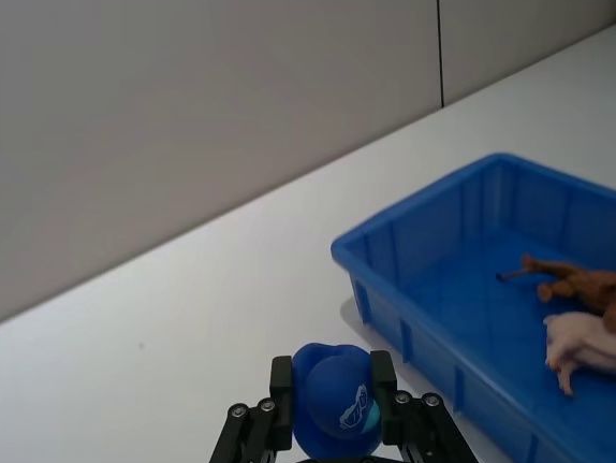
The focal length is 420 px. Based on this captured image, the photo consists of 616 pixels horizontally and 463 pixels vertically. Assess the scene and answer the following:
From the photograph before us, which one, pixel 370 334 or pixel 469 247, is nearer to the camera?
pixel 370 334

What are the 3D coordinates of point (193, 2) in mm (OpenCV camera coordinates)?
(-109, -219, 400)

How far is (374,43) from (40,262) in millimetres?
452

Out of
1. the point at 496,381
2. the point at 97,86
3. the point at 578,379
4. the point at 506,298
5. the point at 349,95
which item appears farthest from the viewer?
the point at 349,95

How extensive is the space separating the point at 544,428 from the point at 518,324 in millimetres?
132

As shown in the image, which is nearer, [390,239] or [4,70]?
[390,239]

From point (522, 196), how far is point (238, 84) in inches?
11.94

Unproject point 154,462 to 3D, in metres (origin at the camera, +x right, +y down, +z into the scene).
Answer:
(-0.098, 0.147, 0.268)

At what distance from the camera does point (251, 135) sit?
48.9cm

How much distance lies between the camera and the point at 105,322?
0.385 meters

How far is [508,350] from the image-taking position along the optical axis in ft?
0.902

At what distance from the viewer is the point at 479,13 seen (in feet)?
1.931

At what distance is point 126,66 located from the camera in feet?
1.288

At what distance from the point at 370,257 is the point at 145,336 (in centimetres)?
20.5

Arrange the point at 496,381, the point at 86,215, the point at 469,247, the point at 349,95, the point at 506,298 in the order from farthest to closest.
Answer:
the point at 349,95, the point at 86,215, the point at 469,247, the point at 506,298, the point at 496,381

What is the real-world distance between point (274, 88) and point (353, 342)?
0.304 metres

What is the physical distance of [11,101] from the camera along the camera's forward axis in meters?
0.358

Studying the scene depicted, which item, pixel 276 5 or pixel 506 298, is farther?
pixel 276 5

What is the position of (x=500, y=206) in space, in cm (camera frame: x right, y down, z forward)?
(16.6, -2.1, 36.2)

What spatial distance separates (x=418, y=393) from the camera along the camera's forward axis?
26.9cm

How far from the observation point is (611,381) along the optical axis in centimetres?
24.5

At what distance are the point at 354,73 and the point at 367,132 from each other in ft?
0.274

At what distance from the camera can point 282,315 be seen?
349mm
